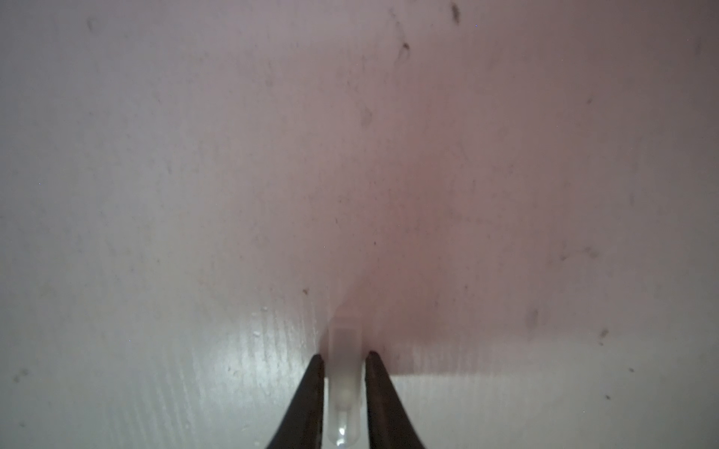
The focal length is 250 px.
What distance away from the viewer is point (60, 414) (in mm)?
108

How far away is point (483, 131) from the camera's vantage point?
8.2cm

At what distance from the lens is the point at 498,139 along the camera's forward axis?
0.271 ft

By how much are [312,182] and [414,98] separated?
4.2 centimetres

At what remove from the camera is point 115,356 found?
0.102 meters

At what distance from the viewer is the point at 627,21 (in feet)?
0.246

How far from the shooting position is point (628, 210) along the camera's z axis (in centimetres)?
8.4

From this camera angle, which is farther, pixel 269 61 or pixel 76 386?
pixel 76 386

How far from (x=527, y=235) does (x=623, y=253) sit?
0.033 meters

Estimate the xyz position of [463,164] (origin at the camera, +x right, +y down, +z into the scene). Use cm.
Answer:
(3.9, -1.9, 8.5)

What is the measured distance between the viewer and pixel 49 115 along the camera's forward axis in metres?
0.085

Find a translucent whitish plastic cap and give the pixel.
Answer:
(342,373)

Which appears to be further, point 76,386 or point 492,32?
point 76,386

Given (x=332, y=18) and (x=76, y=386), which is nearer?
(x=332, y=18)

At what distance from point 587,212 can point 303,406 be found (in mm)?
107

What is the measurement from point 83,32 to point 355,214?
0.338 ft

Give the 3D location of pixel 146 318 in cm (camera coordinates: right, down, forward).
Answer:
(-7.8, 3.5, 9.8)

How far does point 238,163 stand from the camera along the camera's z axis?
0.087 meters
